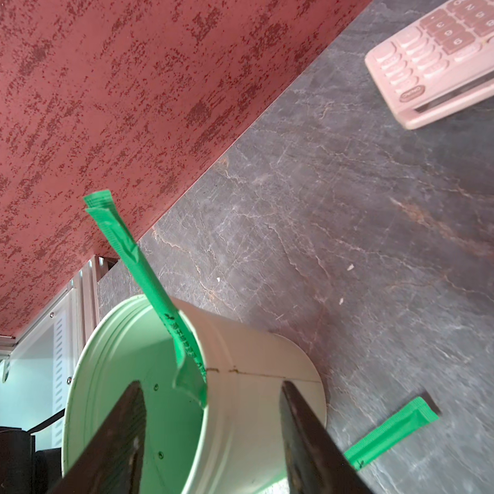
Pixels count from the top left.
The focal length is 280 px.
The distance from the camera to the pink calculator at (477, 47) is 22.0 centimeters.
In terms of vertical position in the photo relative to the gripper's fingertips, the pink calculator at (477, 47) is further up.
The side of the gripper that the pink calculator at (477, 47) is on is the right.
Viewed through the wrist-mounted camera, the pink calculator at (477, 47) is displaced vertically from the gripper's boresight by 11.9 centimeters up.
